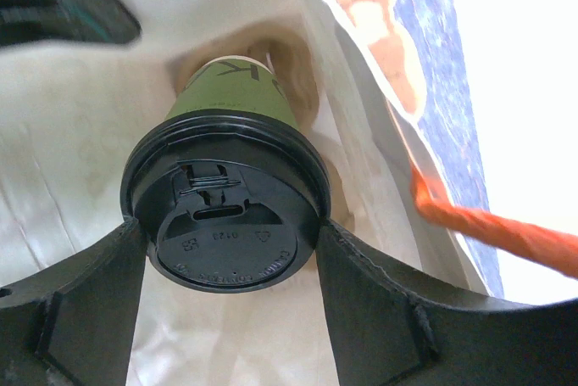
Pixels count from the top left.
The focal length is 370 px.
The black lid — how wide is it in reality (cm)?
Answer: 8.1
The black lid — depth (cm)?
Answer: 13.3
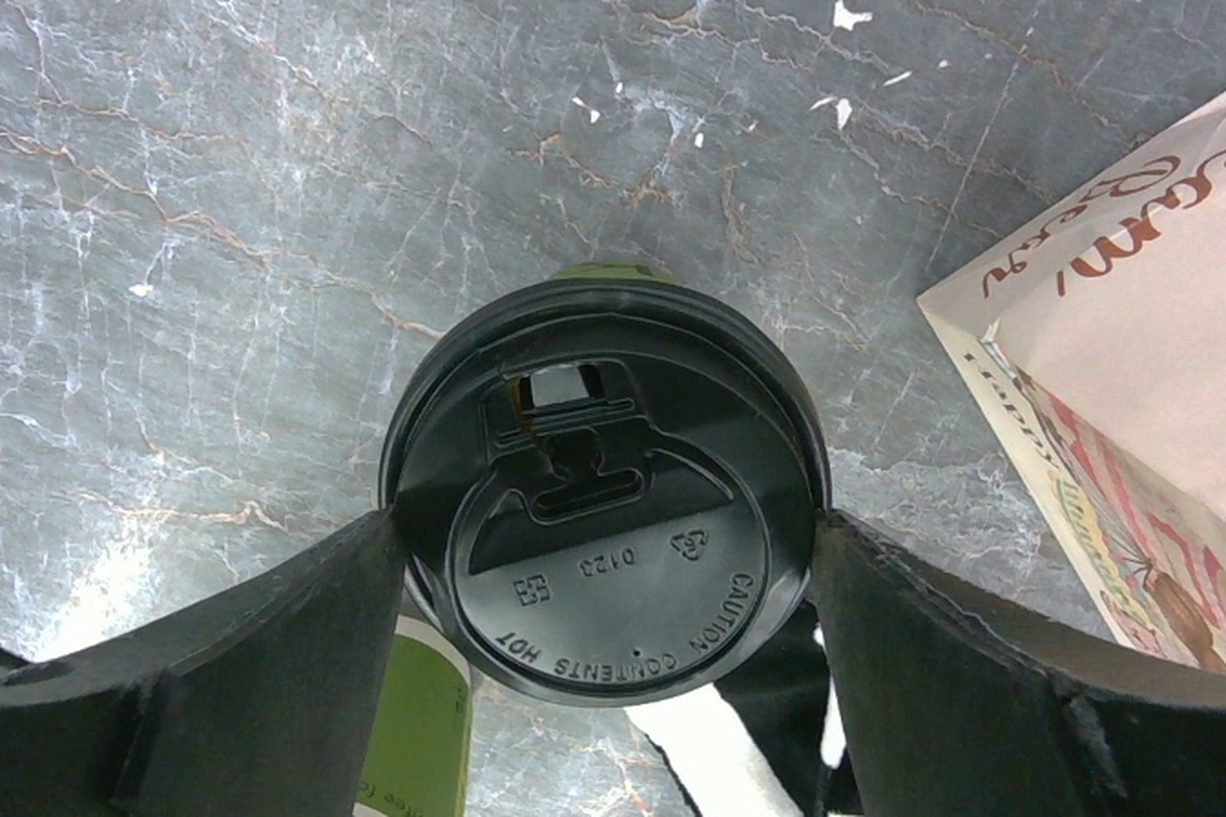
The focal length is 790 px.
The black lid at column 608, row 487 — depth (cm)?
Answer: 13.9
